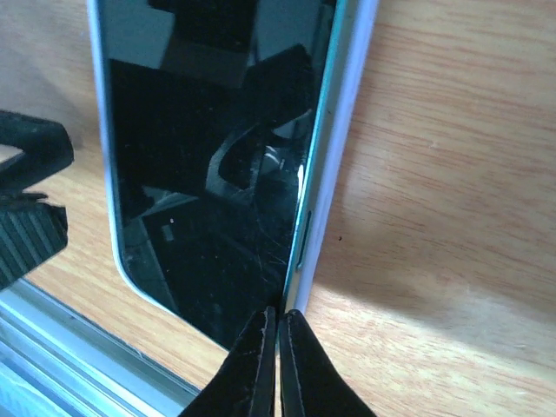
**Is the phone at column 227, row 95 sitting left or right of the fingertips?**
left

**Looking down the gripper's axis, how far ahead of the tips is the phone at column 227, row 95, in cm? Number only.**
1.3

